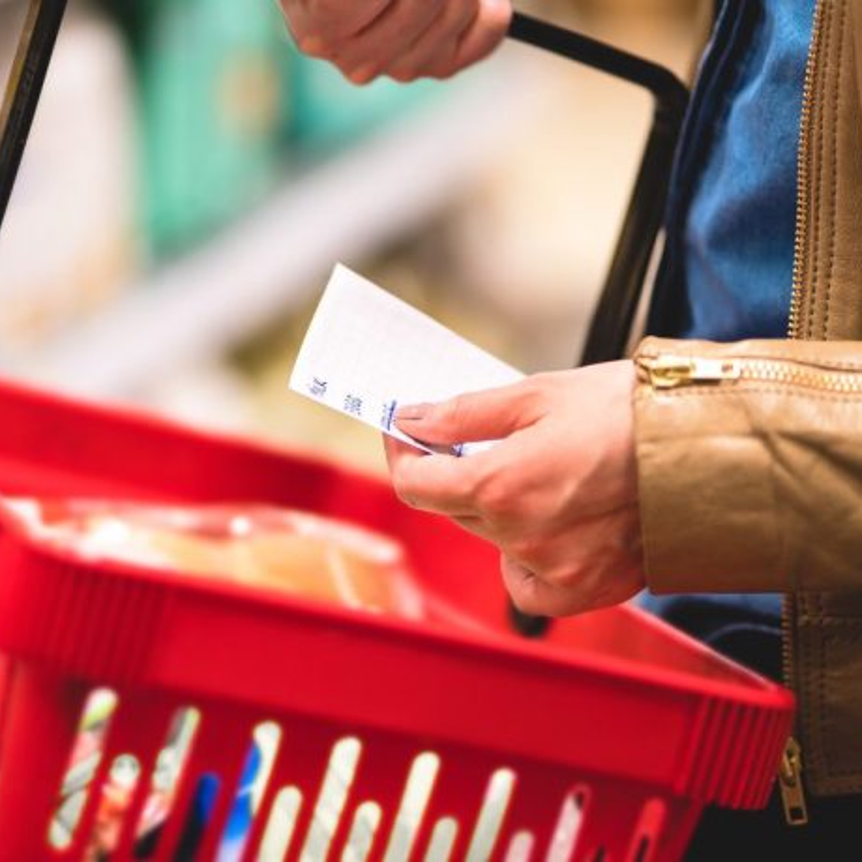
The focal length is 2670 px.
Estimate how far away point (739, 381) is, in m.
1.021
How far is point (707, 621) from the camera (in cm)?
123.2
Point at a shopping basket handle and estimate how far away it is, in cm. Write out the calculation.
Location: (638, 214)
Endpoints: (536, 636), (626, 57)
Apparent size = sqrt((626 - 536)^2 + (636 - 57)^2) = 586 px
Actual size: about 27.8 cm
Distance from the camera = focal length * actual size / apparent size = 2670 * 27.8 / 586 = 126.7 cm
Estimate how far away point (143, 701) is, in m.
0.990
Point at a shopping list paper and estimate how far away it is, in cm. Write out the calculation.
Location: (386, 358)
Endpoints: (306, 336), (520, 379)
Apparent size = sqrt((520 - 306)^2 + (379 - 336)^2) = 218 px
Actual size: about 8.9 cm
Distance from the camera = focal length * actual size / apparent size = 2670 * 8.9 / 218 = 109.0 cm
